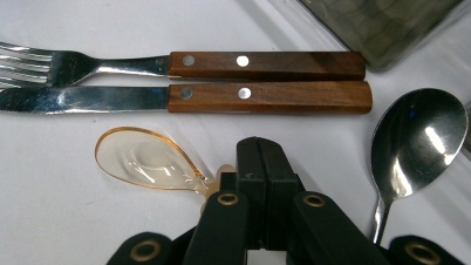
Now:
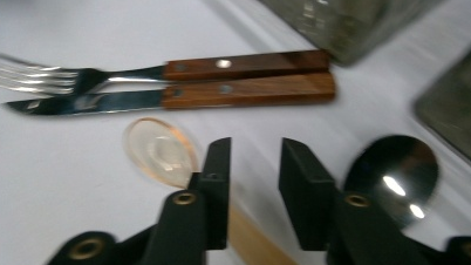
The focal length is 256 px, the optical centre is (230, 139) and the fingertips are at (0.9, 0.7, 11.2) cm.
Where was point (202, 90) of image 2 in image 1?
[216, 93]
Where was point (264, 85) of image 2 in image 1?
[289, 91]
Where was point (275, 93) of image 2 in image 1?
[303, 102]
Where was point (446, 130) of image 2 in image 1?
out of view
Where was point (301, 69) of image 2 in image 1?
[332, 75]
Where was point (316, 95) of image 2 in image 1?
[350, 107]
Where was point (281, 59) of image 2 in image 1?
[310, 60]
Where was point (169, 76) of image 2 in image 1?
[175, 71]
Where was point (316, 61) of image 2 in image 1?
[351, 66]
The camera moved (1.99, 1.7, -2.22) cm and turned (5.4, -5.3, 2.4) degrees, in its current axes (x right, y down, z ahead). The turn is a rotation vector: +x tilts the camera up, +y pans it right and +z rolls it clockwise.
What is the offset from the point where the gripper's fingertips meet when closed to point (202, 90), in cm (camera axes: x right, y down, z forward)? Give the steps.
In image 1: (216, 93)
Lens distortion: small
Corrected for the turn = (216, 93) rotated by (-5.4, 5.3, -2.4) degrees = (238, 118)
Disparity in x = 238 - 202 = 36 px
Pixels from centre = 238 - 230 = 8 px
Depth = (focal length × move right - pixels from centre × move ahead) / disparity = (256 × 1.99 - 8 × (-2.22)) / 36 = (509.44 - (-17.76)) / 36 = 527.2 / 36 = 14.6 cm
Right of the camera = (x - centre x) × depth / focal length = (202 - 230) × 14.6 / 256 = -1.6 cm
Down from the camera = (y - centre y) × depth / focal length = (90 - 139) × 14.6 / 256 = -2.8 cm
Offset = (right, down, depth) - fingertips = (-1.6, -2.8, 14.6) - (0.9, 0.7, 11.2) = (-2.5, -3.5, 3.4) cm
Between the fingers? no
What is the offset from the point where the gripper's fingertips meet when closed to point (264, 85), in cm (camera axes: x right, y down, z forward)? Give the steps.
In image 1: (289, 91)
Lens distortion: small
Corrected for the turn = (289, 91) rotated by (-5.4, 5.3, -2.4) degrees = (312, 112)
Disparity in x = 312 - 264 = 48 px
Pixels from centre = 312 - 230 = 82 px
Depth = (focal length × move right - pixels from centre × move ahead) / disparity = (256 × 1.99 - 82 × (-2.22)) / 48 = (509.44 - (-182.04)) / 48 = 691.48 / 48 = 14.4 cm
Right of the camera = (x - centre x) × depth / focal length = (264 - 230) × 14.4 / 256 = 1.9 cm
Down from the camera = (y - centre y) × depth / focal length = (85 - 139) × 14.4 / 256 = -3.0 cm
Offset = (right, down, depth) - fingertips = (1.9, -3.0, 14.4) - (0.9, 0.7, 11.2) = (1.0, -3.7, 3.2) cm
Between the fingers? no
